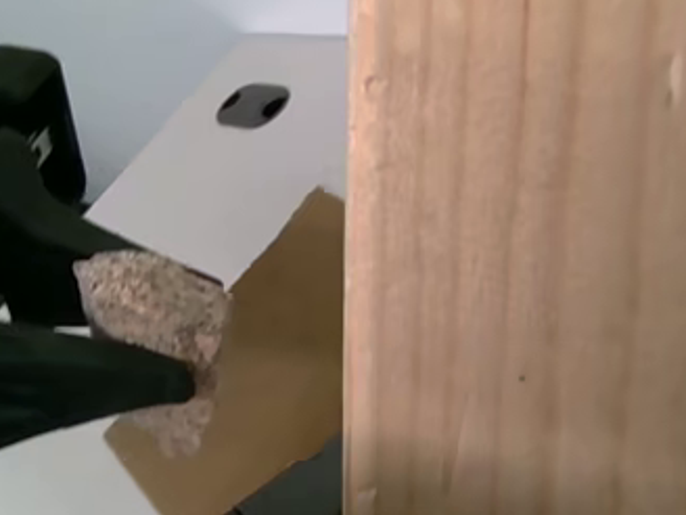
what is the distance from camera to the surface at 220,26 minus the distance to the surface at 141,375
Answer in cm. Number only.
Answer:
71.3
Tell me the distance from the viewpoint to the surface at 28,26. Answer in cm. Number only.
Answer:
127.7
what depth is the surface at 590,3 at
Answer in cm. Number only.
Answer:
6.5
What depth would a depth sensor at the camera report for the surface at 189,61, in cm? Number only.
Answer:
107.9
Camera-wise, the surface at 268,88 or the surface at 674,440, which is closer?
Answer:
surface at 674,440
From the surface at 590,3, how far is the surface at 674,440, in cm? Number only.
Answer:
3.7
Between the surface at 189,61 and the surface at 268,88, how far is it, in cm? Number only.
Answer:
26.6
